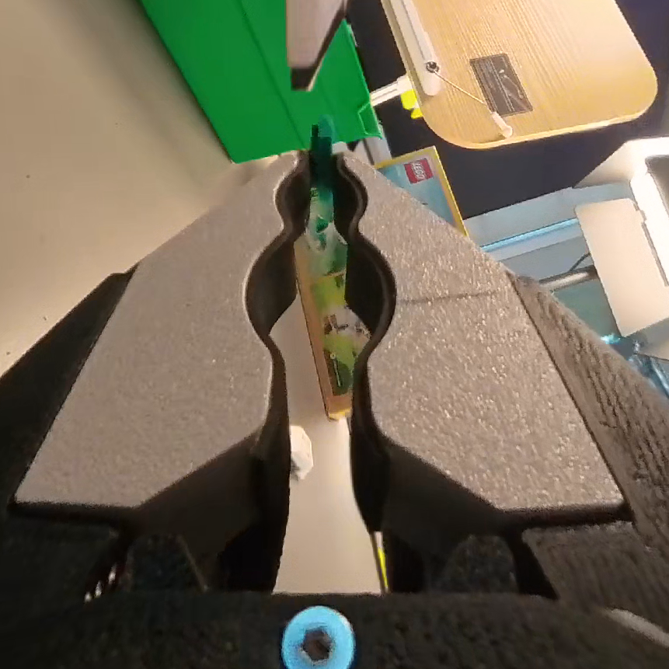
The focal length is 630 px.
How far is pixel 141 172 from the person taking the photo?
260mm

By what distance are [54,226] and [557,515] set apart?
0.17 meters

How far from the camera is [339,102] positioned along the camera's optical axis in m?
0.37

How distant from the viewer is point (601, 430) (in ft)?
0.25

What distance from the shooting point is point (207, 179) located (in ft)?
1.15

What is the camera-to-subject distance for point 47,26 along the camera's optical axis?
0.21m

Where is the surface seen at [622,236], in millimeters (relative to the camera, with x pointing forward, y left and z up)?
(809, -375, 136)

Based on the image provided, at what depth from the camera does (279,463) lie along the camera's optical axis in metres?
0.08

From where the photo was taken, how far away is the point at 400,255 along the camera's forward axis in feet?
0.33

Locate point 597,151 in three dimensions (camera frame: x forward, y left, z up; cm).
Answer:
(227.3, -99.1, 70.7)

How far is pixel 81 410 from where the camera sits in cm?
7.7

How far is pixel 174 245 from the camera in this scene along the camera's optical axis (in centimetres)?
10.1

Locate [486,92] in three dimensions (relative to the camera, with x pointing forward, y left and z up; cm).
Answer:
(56.1, -14.4, 23.3)
